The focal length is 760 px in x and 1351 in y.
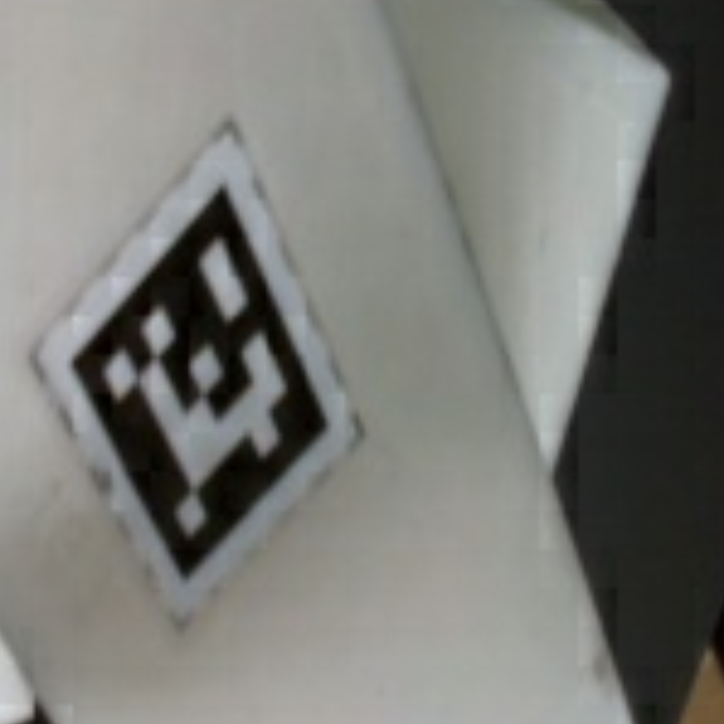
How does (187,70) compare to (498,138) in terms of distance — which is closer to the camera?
(187,70)

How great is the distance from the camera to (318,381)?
0.265 ft

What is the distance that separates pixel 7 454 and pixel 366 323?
3.8 cm

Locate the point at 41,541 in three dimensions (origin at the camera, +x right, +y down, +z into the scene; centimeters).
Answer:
(-3.4, 1.1, 8.1)

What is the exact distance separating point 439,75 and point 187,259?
1.79 inches

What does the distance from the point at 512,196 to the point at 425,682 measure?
43 mm

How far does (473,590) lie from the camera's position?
0.091 m

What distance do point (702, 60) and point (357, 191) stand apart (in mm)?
222

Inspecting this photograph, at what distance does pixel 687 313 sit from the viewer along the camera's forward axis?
11.29 inches

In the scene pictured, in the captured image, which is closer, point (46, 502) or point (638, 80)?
point (46, 502)

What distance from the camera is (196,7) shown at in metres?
0.069

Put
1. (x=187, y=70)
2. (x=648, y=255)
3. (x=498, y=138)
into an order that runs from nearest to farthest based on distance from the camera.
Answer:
(x=187, y=70), (x=498, y=138), (x=648, y=255)

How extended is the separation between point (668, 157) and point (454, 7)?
188mm

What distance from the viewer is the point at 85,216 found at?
72 mm

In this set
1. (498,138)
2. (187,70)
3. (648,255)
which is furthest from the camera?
(648,255)

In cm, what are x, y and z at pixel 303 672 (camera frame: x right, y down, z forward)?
(-0.7, 2.0, 9.0)

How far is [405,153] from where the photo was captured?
7.6 cm

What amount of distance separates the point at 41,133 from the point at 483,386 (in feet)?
0.156

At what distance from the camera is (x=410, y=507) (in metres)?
0.087

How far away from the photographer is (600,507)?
303mm

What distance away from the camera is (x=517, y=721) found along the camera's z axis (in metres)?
0.098

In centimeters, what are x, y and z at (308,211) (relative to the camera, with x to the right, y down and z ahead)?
(-0.5, -0.8, 7.6)
